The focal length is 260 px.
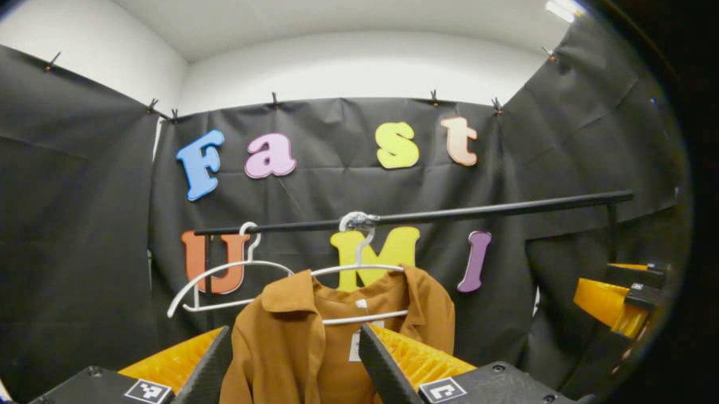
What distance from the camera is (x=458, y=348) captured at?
2.585ft

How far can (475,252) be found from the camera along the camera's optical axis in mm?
879

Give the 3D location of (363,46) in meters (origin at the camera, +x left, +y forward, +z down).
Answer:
(-0.109, 1.633, -1.332)

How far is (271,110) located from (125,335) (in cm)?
125.8

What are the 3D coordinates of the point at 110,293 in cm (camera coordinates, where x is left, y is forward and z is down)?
(87.6, 54.2, 37.0)

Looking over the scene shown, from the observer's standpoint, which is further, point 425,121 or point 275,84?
point 275,84

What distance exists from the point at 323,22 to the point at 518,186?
195.9 centimetres

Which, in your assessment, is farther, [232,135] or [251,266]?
[232,135]

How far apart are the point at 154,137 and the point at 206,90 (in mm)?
1022

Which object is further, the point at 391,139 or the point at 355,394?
the point at 391,139

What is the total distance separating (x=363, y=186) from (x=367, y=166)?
92mm

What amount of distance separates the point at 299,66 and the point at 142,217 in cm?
154.1

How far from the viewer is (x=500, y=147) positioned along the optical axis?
38.61 inches

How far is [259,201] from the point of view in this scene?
89.4 centimetres

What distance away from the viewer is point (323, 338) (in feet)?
0.89

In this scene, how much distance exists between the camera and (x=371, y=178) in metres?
0.95

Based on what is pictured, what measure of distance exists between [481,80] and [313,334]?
1.89 meters

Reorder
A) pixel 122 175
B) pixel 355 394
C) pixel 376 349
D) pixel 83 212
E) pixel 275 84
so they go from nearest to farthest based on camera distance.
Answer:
pixel 376 349 → pixel 355 394 → pixel 83 212 → pixel 122 175 → pixel 275 84

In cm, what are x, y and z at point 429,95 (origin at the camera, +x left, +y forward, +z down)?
(-34.3, 106.5, -54.7)

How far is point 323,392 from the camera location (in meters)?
0.28

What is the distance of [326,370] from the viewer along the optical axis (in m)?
0.30

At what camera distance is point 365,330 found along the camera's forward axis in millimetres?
136

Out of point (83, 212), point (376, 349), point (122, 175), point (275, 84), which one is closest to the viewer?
point (376, 349)
